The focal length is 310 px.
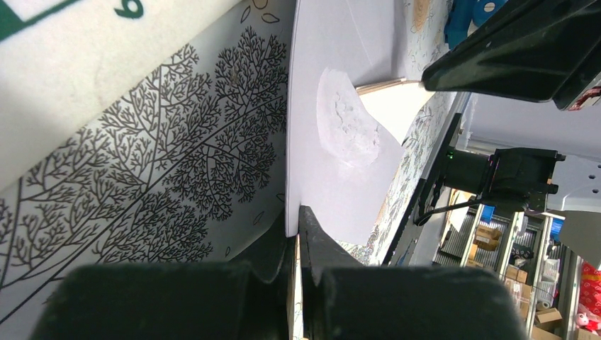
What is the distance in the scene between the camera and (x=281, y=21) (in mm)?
114

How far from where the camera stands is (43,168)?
6.4 centimetres

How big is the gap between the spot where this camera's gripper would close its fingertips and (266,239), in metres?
0.05

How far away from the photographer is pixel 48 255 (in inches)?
2.74

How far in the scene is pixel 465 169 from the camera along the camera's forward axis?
46.4 centimetres

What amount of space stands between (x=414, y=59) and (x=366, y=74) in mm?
101

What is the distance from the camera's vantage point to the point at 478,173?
0.45 m

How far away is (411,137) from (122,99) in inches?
11.40

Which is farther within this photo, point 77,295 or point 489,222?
point 489,222

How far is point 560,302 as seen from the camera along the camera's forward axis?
3230 millimetres

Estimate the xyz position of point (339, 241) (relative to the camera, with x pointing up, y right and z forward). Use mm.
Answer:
(-49, 27, 219)

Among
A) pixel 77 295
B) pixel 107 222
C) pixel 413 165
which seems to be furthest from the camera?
pixel 413 165

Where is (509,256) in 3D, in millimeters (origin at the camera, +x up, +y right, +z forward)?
(-1040, 2588, 3751)

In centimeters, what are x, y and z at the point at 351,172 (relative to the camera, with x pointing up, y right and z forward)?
(0.1, 3.2, 20.2)

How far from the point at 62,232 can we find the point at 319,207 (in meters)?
0.12

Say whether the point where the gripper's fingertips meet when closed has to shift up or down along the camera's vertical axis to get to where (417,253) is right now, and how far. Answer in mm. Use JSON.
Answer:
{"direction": "down", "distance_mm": 128}

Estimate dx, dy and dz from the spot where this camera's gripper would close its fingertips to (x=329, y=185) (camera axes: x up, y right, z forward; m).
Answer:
(0.012, 0.019, 0.030)

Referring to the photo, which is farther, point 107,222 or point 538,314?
point 538,314

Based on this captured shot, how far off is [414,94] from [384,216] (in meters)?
0.13

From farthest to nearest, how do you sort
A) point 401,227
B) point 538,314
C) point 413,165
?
point 538,314 > point 401,227 > point 413,165

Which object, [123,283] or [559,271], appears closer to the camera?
[123,283]

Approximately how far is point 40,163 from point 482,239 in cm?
463.5

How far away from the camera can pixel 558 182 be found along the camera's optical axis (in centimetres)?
38.9

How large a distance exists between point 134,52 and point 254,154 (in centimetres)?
5.7

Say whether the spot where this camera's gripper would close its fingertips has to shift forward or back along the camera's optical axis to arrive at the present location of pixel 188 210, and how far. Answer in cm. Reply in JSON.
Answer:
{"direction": "back", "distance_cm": 4.9}

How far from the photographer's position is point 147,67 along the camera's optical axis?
7.6cm

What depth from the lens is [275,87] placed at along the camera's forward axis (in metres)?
0.12
